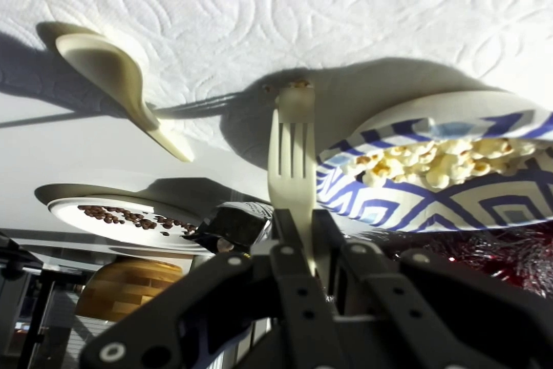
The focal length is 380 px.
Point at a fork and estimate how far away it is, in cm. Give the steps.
Position in the image: (291, 154)
Endpoints: (268, 180), (315, 180)
Span in pixels = 315 - 268 = 47 px
Actual span ≈ 2.2 cm
Depth = focal length * actual span / span in pixels = 380 * 2.2 / 47 = 17.8 cm
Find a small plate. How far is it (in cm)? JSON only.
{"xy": [123, 232], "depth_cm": 55.6}
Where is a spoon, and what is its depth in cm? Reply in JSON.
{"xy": [100, 60], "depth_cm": 18.4}
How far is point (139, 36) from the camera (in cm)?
16.7
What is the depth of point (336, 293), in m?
0.133
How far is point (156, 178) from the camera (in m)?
0.351
